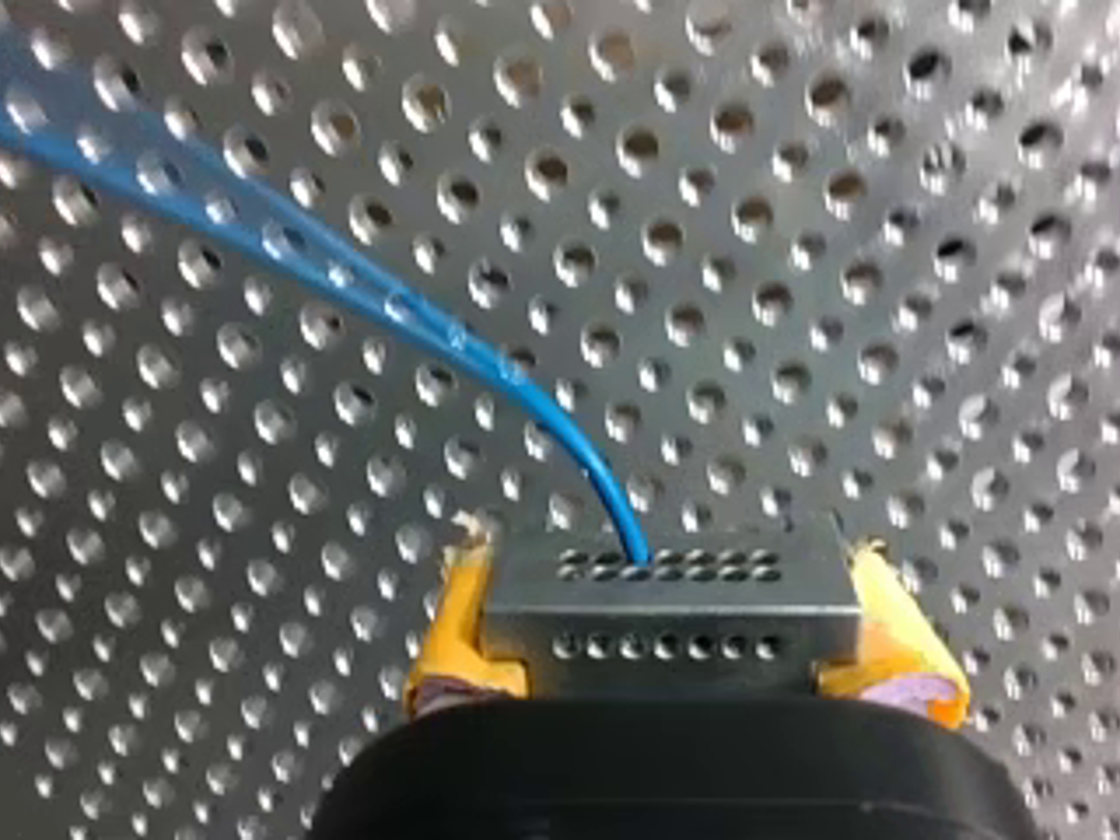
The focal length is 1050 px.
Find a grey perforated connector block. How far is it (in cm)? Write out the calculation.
Position in the image: (715, 621)
Edge pixels: (483, 621), (854, 603)
Size in the image = √((854 - 483)² + (621 - 603)²) = 371 px
Physical size ≈ 4.0 cm
Distance from the camera = focal length · physical size / size in the image = 1050 · 4.0 / 371 = 11.3 cm
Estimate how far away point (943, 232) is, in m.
0.227
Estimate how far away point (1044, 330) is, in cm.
23.7
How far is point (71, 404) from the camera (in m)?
0.248
